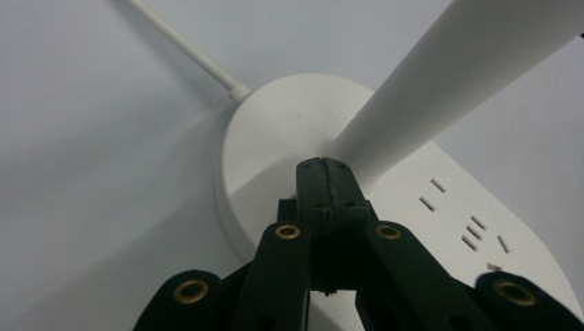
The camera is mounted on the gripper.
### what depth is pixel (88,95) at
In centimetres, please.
13.4 centimetres or so.

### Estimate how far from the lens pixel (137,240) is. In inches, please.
About 4.5 inches from the camera.

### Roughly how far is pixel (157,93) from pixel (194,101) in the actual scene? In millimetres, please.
Roughly 18 millimetres.

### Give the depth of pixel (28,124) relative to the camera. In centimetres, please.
Roughly 12.1 centimetres from the viewpoint.

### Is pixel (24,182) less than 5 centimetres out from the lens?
Nope

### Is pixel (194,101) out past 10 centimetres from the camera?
Yep

